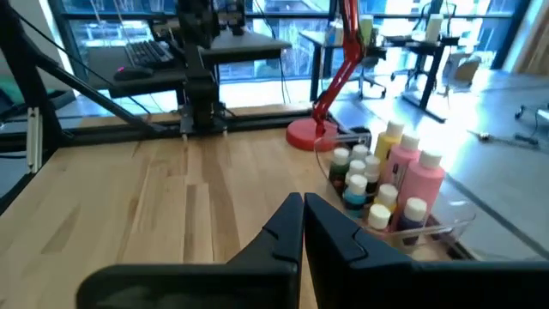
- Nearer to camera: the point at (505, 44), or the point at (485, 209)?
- The point at (485, 209)
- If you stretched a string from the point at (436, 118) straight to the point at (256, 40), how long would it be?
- 2.50 metres
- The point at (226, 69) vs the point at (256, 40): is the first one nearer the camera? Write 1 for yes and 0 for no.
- 0
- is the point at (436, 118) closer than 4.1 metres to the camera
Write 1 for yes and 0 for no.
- 1
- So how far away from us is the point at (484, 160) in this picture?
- 2.28 metres
